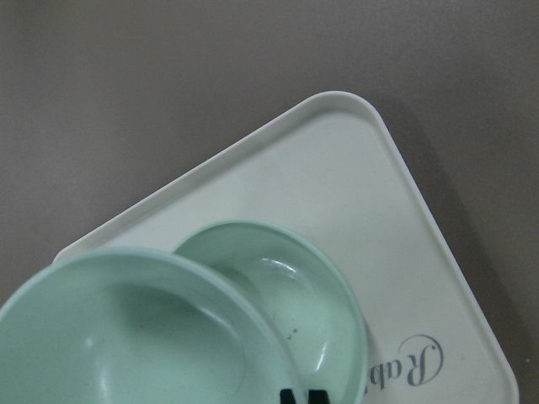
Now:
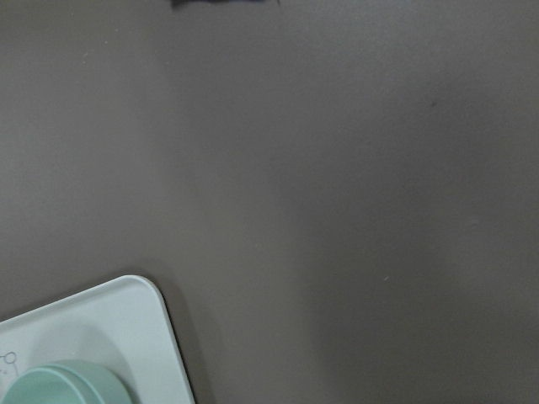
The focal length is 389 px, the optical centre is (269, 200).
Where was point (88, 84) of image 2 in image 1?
out of view
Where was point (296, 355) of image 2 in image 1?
out of view
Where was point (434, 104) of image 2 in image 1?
out of view
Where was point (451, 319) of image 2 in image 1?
out of view
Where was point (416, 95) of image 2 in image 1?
out of view
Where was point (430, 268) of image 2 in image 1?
out of view
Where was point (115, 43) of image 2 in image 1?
out of view
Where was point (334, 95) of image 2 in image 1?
out of view
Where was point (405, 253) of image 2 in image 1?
out of view
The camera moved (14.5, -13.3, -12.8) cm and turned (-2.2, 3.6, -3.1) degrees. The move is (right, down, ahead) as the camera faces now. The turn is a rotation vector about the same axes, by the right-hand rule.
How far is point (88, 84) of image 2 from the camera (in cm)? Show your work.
Same point in image 1: out of view, so can't triangulate
Depth by eye ≈ 40.6 cm
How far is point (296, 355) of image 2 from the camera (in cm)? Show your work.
Same point in image 1: out of view, so can't triangulate
Depth by eye ≈ 33.4 cm
